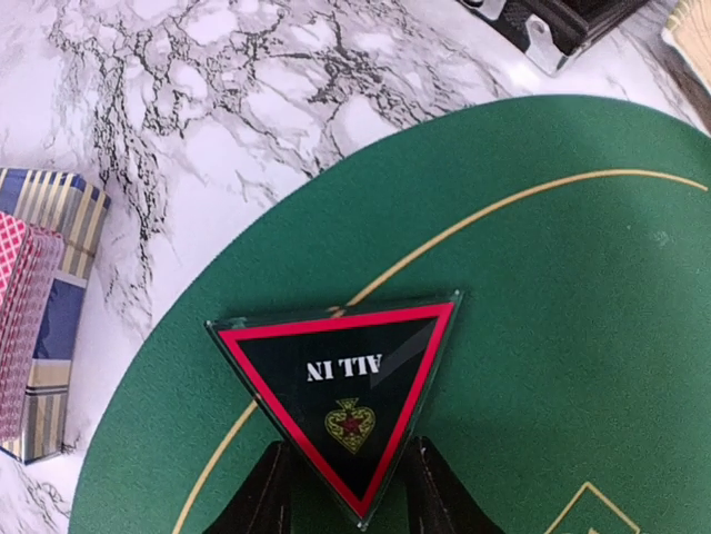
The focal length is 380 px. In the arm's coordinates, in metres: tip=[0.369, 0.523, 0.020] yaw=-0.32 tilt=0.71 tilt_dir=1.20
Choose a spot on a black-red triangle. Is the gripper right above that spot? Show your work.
Black-red triangle: at (347, 412)
Spot straight below the gripper: (350, 458)
Error right in the picture ≈ 0.000 m
Error up in the picture ≈ 0.014 m
Picture right, in the arm's axes = (cos(yaw), sin(yaw)) = (cos(-0.32), sin(-0.32)) = (0.949, -0.315)
Picture up, in the arm's axes = (-sin(yaw), cos(yaw)) = (0.315, 0.949)
Move = error right * picture right + error up * picture up = 0.000 * (0.949, -0.315) + 0.014 * (0.315, 0.949) = (0.004, 0.013) m
Goal = tip + move = (0.369, 0.523) + (0.004, 0.013) = (0.373, 0.536) m
Length of the move = sqrt(0.004^2 + 0.013^2) = 0.014 m
Lined up (within 0.02 m)? 0.014 < 0.02, so yes
